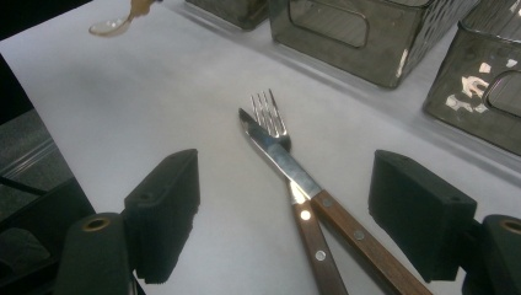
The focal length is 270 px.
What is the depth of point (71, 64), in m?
0.338
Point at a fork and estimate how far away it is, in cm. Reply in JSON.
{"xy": [328, 279], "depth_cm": 15.3}
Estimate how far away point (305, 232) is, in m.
0.170
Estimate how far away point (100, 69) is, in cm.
32.4
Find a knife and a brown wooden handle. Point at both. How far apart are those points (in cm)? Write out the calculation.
Knife: at (398, 279), depth ≈ 14.6 cm
Brown wooden handle: at (380, 259), depth ≈ 15.3 cm
Gap across the image ≈ 1.1 cm
Depth gap = 15.3 − 14.6 = 0.7 cm
Distance = √(gap across the image² + depth gap²) = √(1.1² + 0.7²) = 1.3 cm
